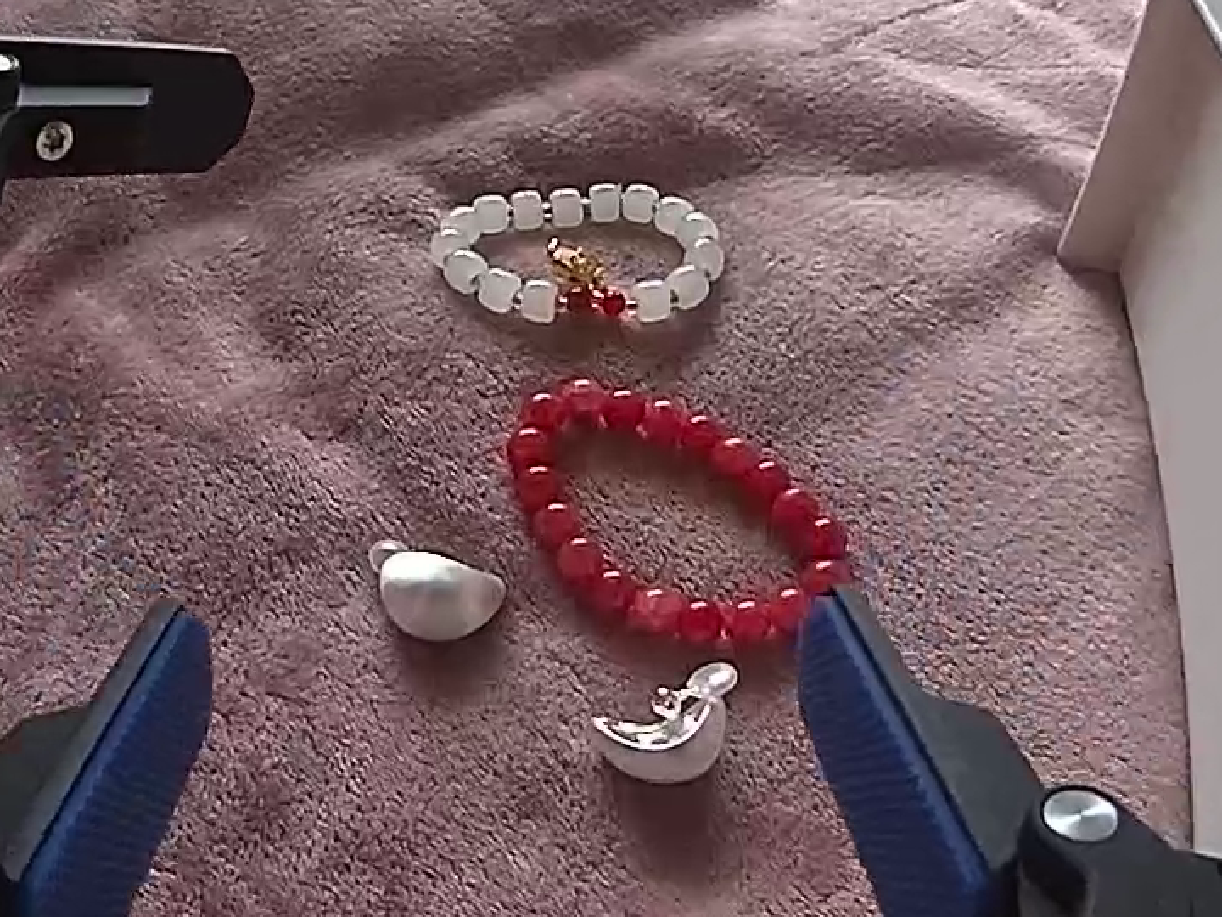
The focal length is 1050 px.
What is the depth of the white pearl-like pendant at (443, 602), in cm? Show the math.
Real size ≈ 2.4 cm
Edge pixels: (376, 579), (491, 619)
Size in pixels = √((491 - 376)² + (619 - 579)²) = 122 px
Distance = focal length × real size / size in pixels = 1050 × 2.4 / 122 = 20.7 cm
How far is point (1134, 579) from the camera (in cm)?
20.0
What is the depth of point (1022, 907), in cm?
6.7
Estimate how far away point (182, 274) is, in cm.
26.4
